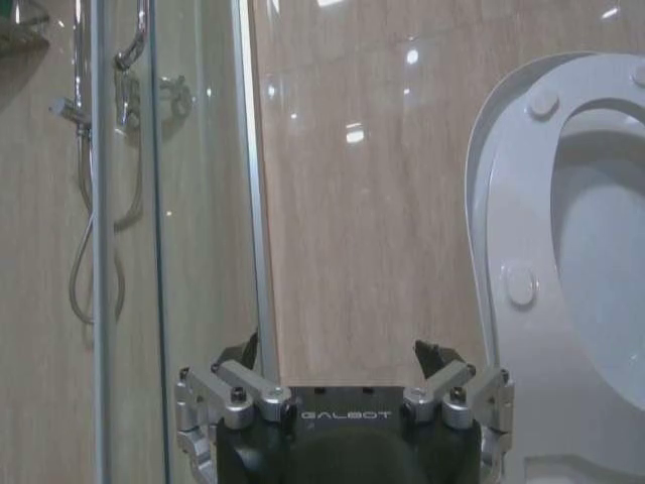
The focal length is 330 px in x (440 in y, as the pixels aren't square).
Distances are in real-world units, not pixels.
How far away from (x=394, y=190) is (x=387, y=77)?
230mm

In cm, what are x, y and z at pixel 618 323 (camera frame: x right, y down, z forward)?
(39.8, 8.2, 43.6)

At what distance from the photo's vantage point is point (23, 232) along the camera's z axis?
3.114 ft

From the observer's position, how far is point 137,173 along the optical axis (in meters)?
0.449

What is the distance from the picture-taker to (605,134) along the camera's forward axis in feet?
1.609

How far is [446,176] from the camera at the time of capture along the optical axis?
2.635 feet

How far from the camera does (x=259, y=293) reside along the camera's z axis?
77.8 cm

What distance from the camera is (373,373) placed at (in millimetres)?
767

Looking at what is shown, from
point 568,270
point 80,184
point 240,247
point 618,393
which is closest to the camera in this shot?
point 618,393

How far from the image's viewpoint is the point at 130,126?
457mm

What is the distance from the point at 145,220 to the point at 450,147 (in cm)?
68.4

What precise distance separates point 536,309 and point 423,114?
52.8 cm

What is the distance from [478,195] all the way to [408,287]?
329mm

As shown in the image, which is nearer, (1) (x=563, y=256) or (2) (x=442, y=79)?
(1) (x=563, y=256)

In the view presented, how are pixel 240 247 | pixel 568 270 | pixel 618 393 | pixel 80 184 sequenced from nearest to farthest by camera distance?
1. pixel 618 393
2. pixel 568 270
3. pixel 240 247
4. pixel 80 184

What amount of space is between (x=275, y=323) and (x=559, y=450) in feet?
1.936

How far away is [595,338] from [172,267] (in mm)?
589

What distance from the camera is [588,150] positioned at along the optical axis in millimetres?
496

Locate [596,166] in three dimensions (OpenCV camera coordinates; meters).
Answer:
(0.415, -0.086, 0.492)

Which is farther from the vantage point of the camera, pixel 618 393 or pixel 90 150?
pixel 90 150

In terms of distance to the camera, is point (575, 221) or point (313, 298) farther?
point (313, 298)

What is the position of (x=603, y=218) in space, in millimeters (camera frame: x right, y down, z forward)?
(410, -27, 474)

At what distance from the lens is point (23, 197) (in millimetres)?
963
